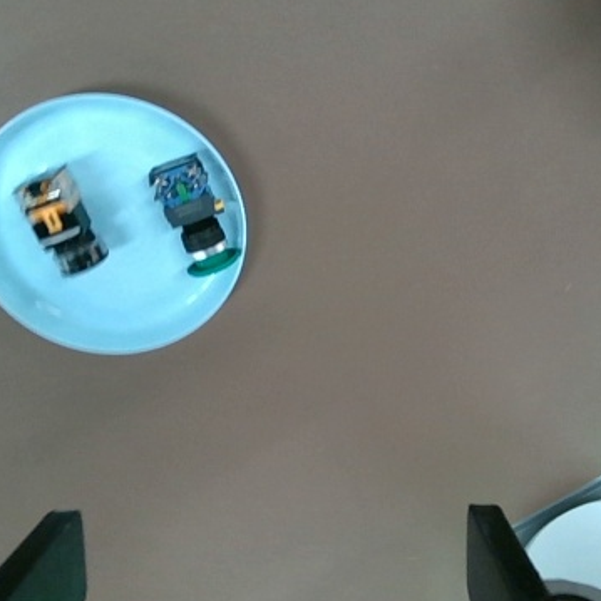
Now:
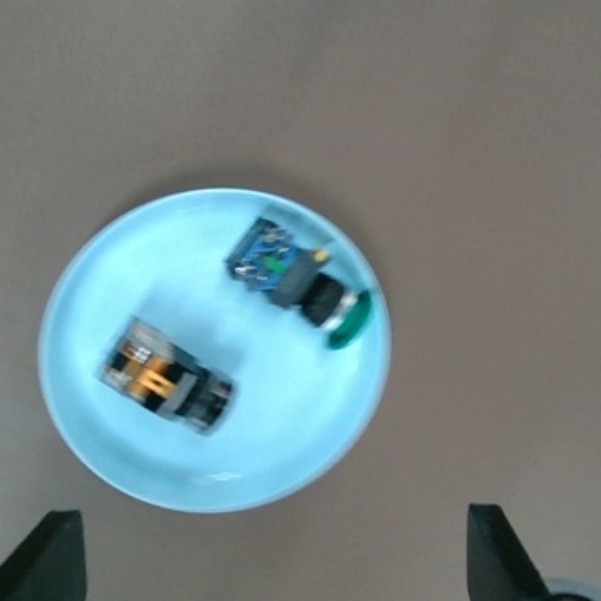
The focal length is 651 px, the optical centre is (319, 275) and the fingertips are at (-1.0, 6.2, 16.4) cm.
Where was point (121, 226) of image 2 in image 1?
[95, 99]
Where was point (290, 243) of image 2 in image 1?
[202, 184]
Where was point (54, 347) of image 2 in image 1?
out of view
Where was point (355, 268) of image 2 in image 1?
[239, 229]
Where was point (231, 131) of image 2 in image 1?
[211, 84]
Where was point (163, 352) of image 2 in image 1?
[69, 201]
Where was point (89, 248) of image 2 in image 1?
[64, 100]
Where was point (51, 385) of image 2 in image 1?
out of view
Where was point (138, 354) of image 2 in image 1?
[51, 192]
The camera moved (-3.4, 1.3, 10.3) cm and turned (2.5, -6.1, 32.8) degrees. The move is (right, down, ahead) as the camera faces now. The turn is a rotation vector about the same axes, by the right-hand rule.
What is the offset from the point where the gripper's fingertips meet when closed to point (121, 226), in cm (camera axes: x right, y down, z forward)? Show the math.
Match in image 1: (95, 99)
Lens distortion: small
Corrected for the turn = (95, 99) rotated by (-2.5, 6.1, -32.8) degrees = (119, 257)
Shift in y = 257 − 226 = 31 px
Pixels from centre = 257 − 275 = -18 px
Depth = (focal length × move down − pixels from centre × move ahead) / shift = (651 × 1.3 − (-18) × 10.3) / 31 = (846.3 − (-185.4)) / 31 = 1031.7 / 31 = 33.3 cm
Right of the camera = (x − centre x) × depth / focal length = (121 − 319) × 33.3 / 651 = -10.1 cm
Down from the camera = (y − centre y) × depth / focal length = (226 − 275) × 33.3 / 651 = -2.5 cm
Offset = (right, down, depth) − fingertips = (-10.1, -2.5, 33.3) − (-1.0, 6.2, 16.4) = (-9.1, -8.7, 16.9) cm
If I closed now, would that point be between the fingertips? no
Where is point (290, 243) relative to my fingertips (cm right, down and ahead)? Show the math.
Match in image 1: (202, 184)
Lens distortion: small
Corrected for the turn = (202, 184) rotated by (-2.5, 6.1, -32.8) degrees = (247, 270)
Shift in x = 247 − 290 = -43 px
Pixels from centre = 247 − 319 = -72 px
Depth = (focal length × move right − pixels from centre × move ahead) / shift = (651 × (-3.4) − (-72) × 10.3) / (-43) = (-2213.4 − (-741.6)) / (-43) = -1471.8 / (-43) = 34.2 cm
Right of the camera = (x − centre x) × depth / focal length = (290 − 319) × 34.2 / 651 = -1.5 cm
Down from the camera = (y − centre y) × depth / focal length = (243 − 275) × 34.2 / 651 = -1.7 cm
Offset = (right, down, depth) − fingertips = (-1.5, -1.7, 34.2) − (-1.0, 6.2, 16.4) = (-0.5, -7.9, 17.8) cm
If I closed now, would that point be between the fingertips? no
